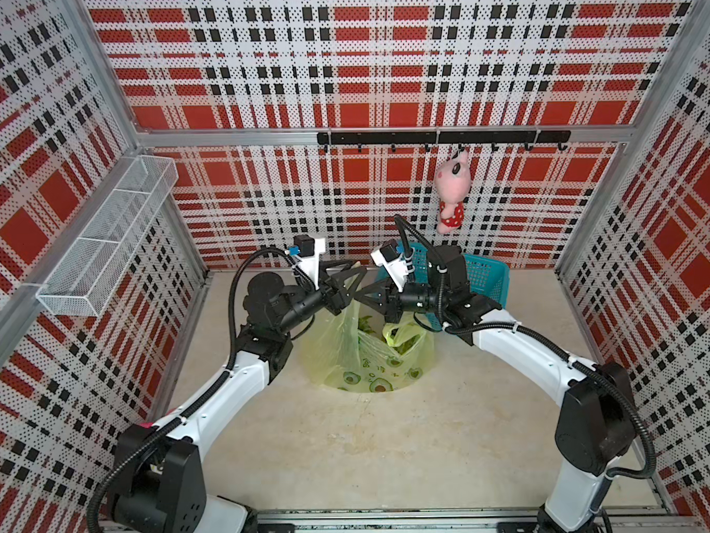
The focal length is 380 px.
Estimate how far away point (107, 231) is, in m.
0.788
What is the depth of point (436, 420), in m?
0.917
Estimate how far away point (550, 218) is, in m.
1.135
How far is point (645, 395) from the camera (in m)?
0.916
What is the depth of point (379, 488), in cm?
82.2
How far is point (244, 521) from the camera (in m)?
0.650
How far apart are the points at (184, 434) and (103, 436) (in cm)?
52.8
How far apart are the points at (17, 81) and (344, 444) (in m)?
0.901
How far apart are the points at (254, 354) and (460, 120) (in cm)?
72.2
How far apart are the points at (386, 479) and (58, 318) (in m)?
0.721
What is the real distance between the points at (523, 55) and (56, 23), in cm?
90.6
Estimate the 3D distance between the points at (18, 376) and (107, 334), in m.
0.219
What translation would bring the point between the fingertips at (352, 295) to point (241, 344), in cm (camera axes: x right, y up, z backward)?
-17.5, -8.3, 16.1
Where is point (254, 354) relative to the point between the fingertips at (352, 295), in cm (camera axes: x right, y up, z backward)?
-14.8, -9.7, 18.1
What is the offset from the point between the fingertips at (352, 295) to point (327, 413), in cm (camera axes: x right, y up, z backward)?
-6.8, -28.1, -15.2
